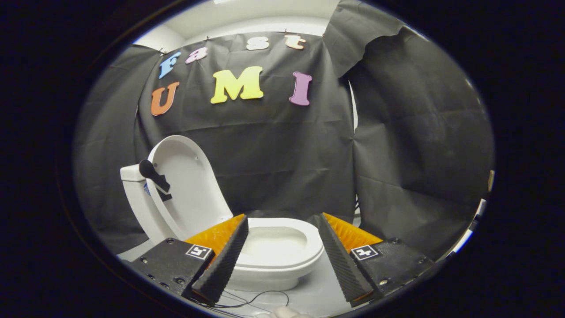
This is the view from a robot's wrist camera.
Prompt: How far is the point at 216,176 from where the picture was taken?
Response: It's 104 centimeters away.

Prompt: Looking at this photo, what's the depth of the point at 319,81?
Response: Approximately 93 centimeters.

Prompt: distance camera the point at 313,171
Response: It's roughly 108 centimeters from the lens.

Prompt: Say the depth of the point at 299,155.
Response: Depth: 106 centimeters.

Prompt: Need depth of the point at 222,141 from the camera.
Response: The point at 222,141 sits about 99 centimeters away.

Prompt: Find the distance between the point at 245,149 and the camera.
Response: Its depth is about 102 centimeters.

